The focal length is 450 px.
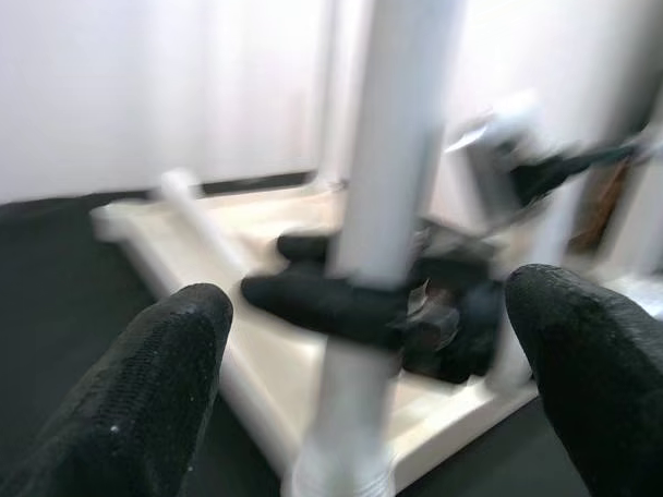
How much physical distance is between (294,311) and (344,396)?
1.79 inches

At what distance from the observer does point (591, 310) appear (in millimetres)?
73

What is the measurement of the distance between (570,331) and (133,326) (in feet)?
0.247

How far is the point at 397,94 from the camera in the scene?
15.3cm

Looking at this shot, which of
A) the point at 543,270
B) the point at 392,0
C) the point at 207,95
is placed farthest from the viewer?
the point at 207,95

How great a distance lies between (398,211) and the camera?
164 mm

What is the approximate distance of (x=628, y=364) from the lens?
0.211ft

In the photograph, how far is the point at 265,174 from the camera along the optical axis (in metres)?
0.849

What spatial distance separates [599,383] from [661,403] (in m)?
0.011

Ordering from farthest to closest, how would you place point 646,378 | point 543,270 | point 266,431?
1. point 266,431
2. point 543,270
3. point 646,378

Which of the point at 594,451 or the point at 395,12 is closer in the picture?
the point at 594,451

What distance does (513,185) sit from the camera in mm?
180

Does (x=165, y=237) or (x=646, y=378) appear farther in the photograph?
(x=165, y=237)

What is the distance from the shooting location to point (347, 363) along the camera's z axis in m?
0.177

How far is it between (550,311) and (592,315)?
0.010 m

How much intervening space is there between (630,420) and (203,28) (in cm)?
76.0

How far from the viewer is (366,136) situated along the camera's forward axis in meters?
0.162

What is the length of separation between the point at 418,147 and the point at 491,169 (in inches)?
1.57

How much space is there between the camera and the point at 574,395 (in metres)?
0.075

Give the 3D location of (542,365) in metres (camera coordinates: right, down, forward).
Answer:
(0.040, 0.022, 0.083)

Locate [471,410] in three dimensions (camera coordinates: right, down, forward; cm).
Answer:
(9.5, 11.0, 30.1)

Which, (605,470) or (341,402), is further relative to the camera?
(341,402)

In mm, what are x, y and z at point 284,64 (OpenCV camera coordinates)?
(-85, -330, 792)
